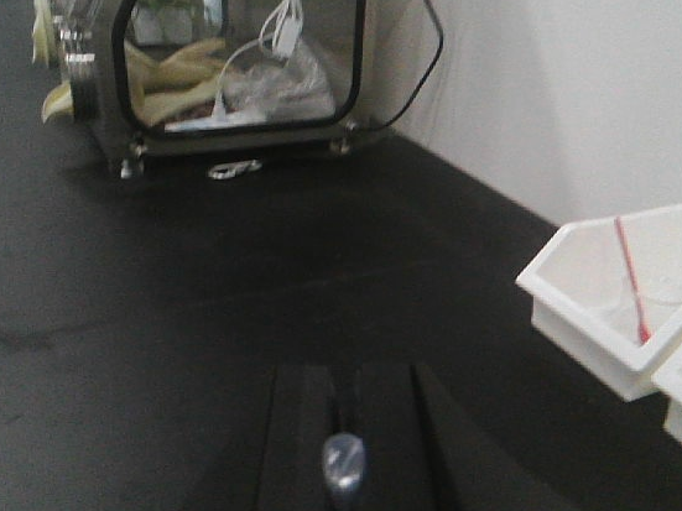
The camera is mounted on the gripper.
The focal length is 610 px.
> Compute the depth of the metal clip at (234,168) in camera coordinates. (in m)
1.020 m
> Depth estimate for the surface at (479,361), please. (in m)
0.609 m
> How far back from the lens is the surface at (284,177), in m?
1.011 m
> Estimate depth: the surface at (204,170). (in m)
1.018 m
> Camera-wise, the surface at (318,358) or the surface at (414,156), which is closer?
the surface at (318,358)
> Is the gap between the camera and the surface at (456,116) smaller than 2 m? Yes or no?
yes
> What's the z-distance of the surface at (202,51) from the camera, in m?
1.055 m
